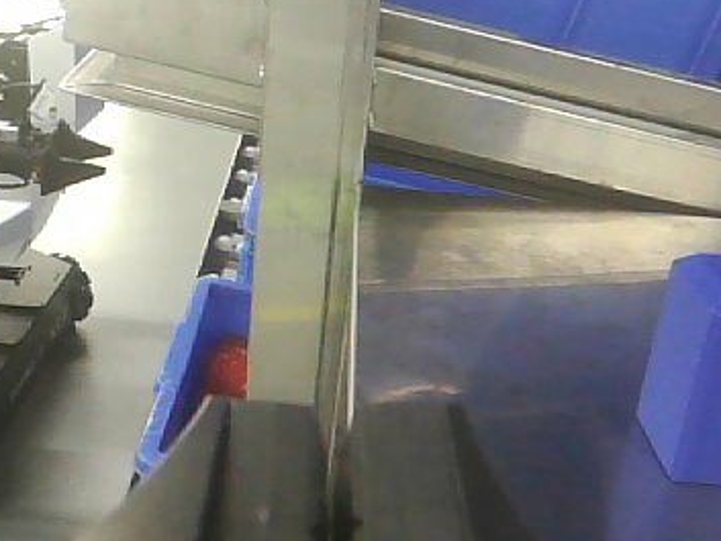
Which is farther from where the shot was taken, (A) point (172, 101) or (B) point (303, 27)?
(A) point (172, 101)

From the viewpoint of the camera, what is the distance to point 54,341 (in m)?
1.64

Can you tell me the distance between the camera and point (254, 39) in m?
0.60

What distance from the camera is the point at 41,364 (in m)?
1.59

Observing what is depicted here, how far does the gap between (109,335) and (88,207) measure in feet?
1.95

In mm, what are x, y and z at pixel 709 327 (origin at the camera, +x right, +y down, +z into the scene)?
(116, 19, 346)

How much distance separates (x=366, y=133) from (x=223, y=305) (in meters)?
0.48

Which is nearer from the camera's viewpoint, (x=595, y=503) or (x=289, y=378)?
(x=595, y=503)

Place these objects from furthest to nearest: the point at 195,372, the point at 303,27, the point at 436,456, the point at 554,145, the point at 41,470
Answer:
the point at 41,470 > the point at 195,372 > the point at 554,145 > the point at 303,27 > the point at 436,456

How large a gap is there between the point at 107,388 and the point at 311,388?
1.05 meters

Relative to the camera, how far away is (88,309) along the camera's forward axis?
68.56 inches

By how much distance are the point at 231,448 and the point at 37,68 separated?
1313mm

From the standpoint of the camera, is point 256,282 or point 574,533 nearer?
point 574,533

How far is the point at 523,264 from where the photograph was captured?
1.719 ft

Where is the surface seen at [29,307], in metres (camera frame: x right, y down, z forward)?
(-0.515, 0.057, 1.548)

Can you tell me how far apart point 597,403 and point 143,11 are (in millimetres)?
364

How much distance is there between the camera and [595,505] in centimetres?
34.1

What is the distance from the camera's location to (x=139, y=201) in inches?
92.06

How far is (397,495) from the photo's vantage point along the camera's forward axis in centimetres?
9.2

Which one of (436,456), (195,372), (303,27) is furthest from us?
(195,372)

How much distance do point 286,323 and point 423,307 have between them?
192mm

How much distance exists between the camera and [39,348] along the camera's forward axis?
1.55 meters

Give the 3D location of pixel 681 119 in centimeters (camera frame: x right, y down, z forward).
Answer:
(20.0, -9.5, 64.4)
